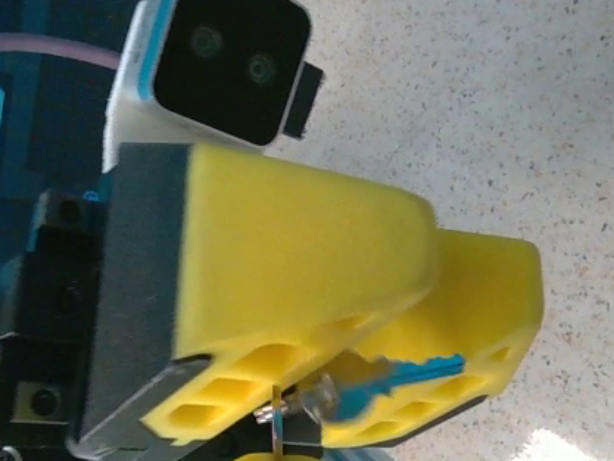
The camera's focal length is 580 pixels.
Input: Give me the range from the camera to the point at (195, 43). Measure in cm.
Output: about 14.9 centimetres
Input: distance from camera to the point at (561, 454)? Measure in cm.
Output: about 29.6 centimetres
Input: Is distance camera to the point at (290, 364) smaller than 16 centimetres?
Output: yes
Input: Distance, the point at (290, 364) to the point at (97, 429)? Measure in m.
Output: about 0.038 metres
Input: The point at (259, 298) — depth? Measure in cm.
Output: about 7.9 centimetres
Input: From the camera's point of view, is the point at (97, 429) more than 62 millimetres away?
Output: yes
